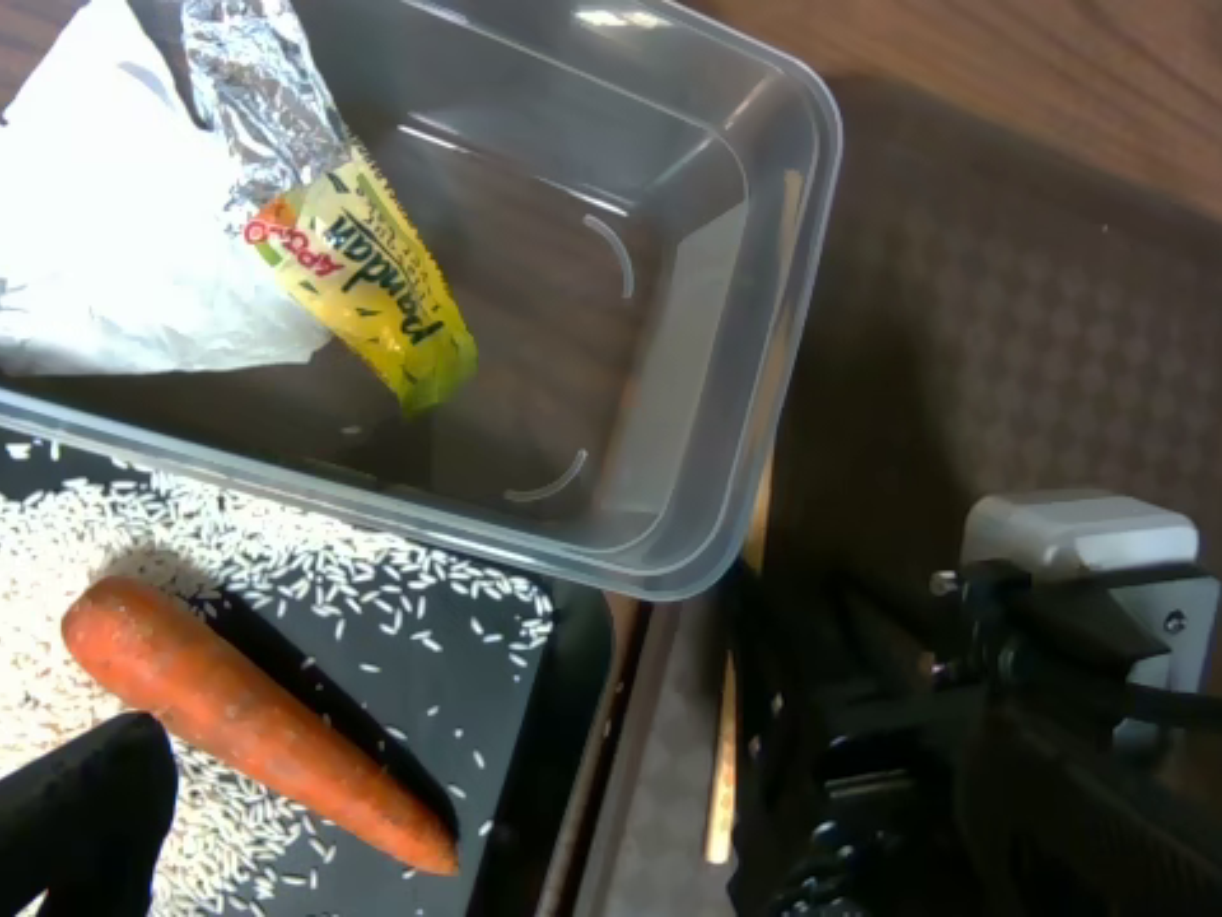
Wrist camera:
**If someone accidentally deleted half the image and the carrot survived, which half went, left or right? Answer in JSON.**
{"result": "right"}

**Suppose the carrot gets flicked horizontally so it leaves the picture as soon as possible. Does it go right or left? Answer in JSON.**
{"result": "left"}

